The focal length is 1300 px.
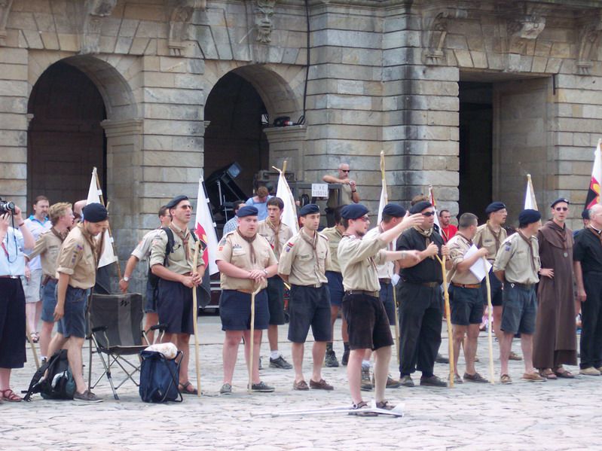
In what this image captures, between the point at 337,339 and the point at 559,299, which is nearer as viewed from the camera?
the point at 559,299

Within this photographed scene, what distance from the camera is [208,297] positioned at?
42.1 ft

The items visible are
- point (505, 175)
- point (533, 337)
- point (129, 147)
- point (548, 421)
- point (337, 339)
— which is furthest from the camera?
point (505, 175)

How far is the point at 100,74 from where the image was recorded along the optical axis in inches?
851

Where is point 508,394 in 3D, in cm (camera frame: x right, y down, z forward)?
(200, 163, 1253)

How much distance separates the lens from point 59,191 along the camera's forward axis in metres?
26.5

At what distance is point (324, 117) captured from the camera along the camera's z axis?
74.9 ft

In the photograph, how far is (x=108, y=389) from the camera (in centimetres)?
1263

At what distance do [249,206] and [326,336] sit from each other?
1470 millimetres

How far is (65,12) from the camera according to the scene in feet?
67.5

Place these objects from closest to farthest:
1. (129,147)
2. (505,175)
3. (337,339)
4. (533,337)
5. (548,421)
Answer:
1. (548,421)
2. (533,337)
3. (337,339)
4. (129,147)
5. (505,175)

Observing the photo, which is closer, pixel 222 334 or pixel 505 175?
pixel 222 334

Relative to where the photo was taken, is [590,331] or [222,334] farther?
[222,334]

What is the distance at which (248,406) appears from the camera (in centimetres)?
1157

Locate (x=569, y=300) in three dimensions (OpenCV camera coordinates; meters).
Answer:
(2.96, 0.82, 14.32)

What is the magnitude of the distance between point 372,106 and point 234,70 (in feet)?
8.30

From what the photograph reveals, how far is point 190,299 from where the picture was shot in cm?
1251

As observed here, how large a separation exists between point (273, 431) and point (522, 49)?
1561 centimetres

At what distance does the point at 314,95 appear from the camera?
23016 millimetres

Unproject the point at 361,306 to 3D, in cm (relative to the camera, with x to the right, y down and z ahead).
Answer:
(52, 69, 1117)

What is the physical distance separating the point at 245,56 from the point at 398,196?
11.8ft

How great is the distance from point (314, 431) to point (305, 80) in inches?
538

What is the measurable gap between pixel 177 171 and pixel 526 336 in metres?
9.39
